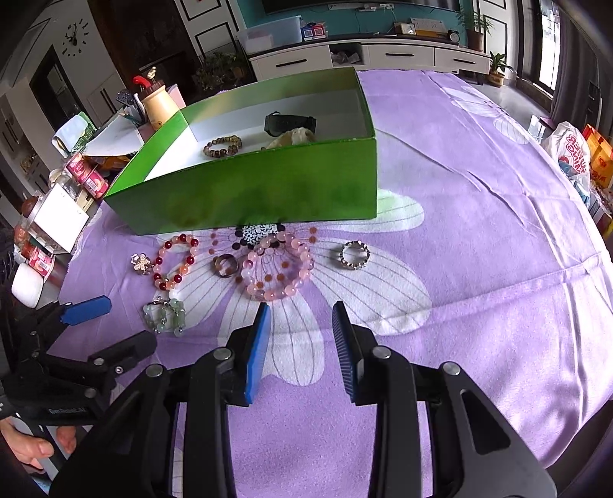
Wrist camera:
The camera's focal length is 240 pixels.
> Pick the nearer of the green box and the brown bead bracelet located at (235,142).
The green box
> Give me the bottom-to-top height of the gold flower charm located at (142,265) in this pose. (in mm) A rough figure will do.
16 mm
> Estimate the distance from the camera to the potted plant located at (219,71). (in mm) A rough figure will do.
1428 mm
